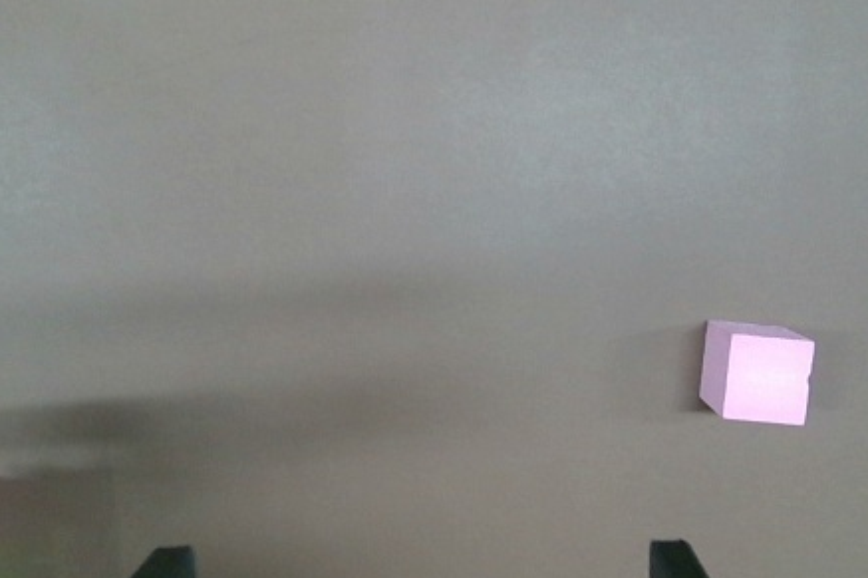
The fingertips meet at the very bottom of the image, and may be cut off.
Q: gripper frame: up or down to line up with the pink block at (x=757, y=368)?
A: Down.
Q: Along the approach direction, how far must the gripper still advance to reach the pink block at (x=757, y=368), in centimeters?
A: 37.7 cm.
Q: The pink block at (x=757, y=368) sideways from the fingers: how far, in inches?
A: Right: 8.4 in.
